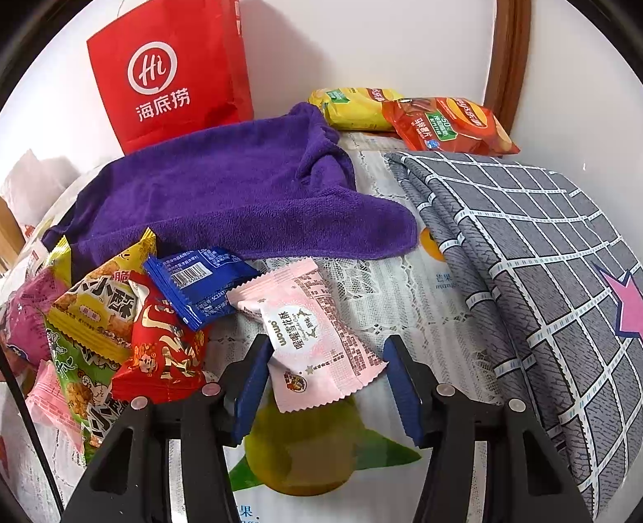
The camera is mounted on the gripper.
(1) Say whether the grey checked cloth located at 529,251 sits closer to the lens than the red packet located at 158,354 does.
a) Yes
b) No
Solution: b
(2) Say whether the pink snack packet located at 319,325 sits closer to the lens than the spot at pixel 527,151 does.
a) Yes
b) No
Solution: a
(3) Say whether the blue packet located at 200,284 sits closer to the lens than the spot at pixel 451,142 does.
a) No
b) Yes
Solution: b
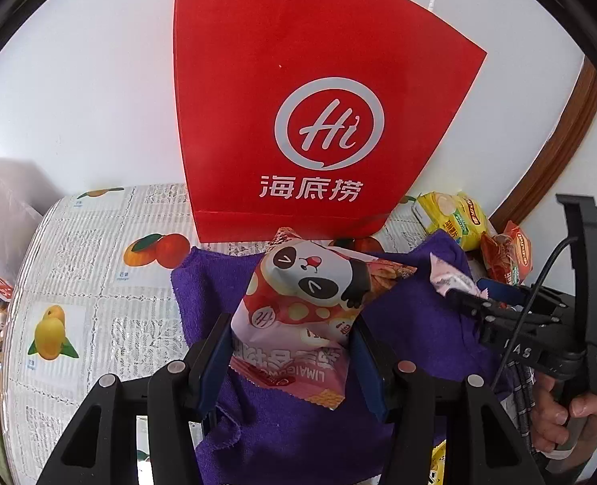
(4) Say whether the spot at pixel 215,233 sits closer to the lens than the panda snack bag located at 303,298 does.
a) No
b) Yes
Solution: a
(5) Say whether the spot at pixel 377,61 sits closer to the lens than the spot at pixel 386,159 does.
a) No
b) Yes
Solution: b
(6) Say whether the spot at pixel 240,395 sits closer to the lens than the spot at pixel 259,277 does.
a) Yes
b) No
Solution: b
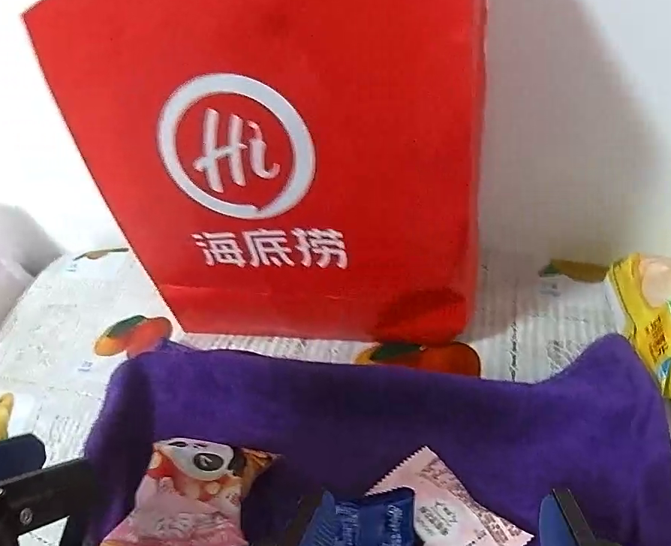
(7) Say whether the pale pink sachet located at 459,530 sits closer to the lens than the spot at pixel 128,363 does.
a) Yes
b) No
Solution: a
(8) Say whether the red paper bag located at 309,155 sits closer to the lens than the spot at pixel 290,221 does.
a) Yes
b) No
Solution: a
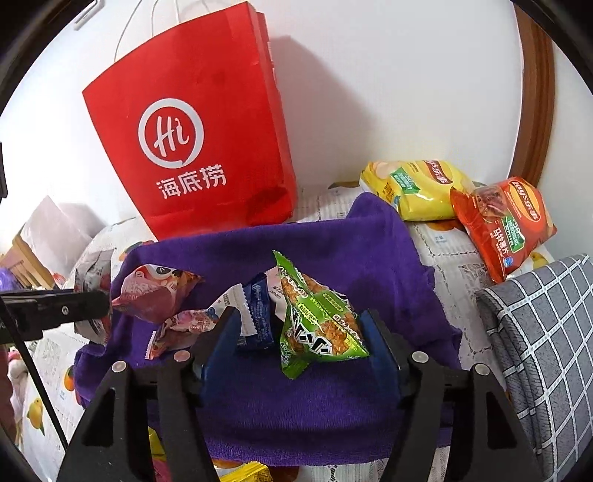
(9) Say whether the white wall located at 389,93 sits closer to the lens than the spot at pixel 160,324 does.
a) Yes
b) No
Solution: b
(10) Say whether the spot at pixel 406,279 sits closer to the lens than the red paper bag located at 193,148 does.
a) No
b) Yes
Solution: b
